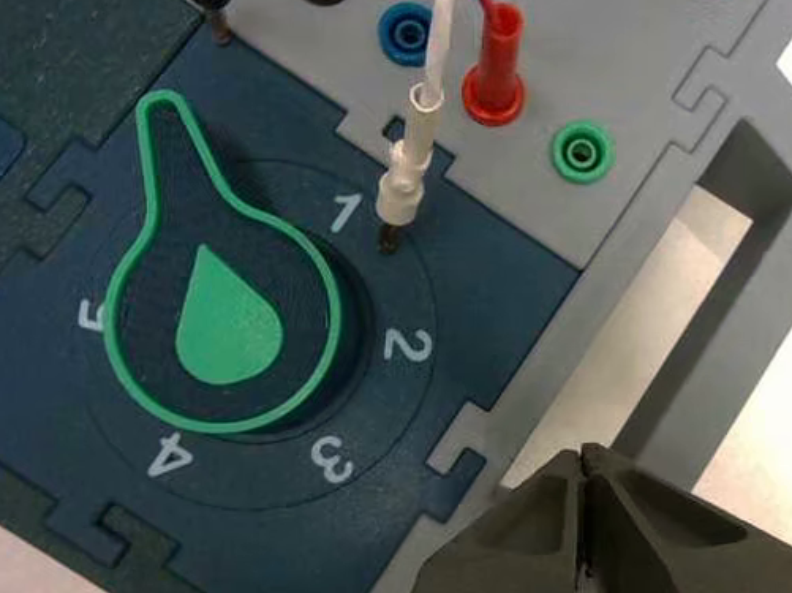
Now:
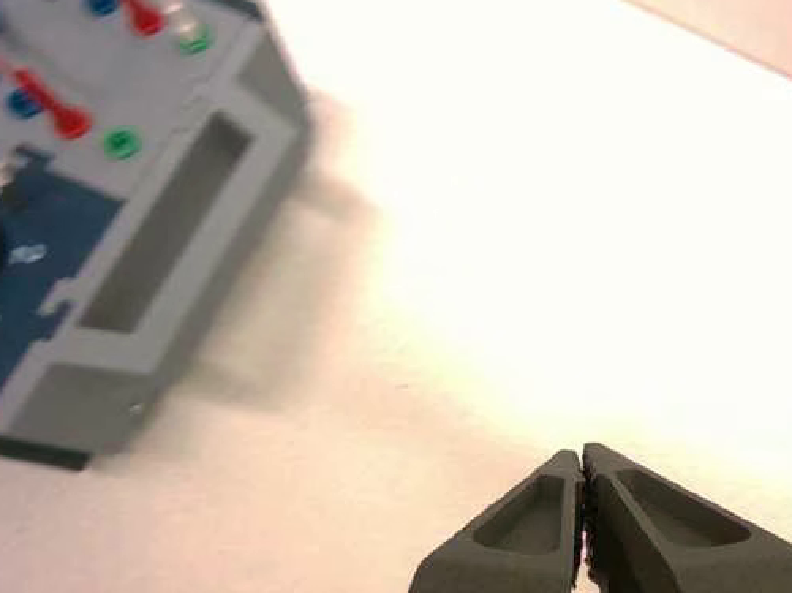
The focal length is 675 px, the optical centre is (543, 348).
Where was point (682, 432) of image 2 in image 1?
out of view
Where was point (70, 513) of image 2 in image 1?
out of view
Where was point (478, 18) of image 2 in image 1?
out of view
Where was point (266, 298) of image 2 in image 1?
hidden
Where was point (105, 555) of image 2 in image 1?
out of view
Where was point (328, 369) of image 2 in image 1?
hidden
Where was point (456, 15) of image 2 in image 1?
out of view
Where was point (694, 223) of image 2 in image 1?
out of view
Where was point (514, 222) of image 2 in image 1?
out of view
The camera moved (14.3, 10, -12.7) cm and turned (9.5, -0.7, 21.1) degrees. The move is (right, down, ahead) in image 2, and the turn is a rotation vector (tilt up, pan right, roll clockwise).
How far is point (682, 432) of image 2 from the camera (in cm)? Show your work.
Same point in image 1: out of view, so can't triangulate
Estimated depth ≈ 33.8 cm
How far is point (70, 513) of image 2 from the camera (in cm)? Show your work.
Same point in image 1: out of view, so can't triangulate
Estimated depth ≈ 31.6 cm
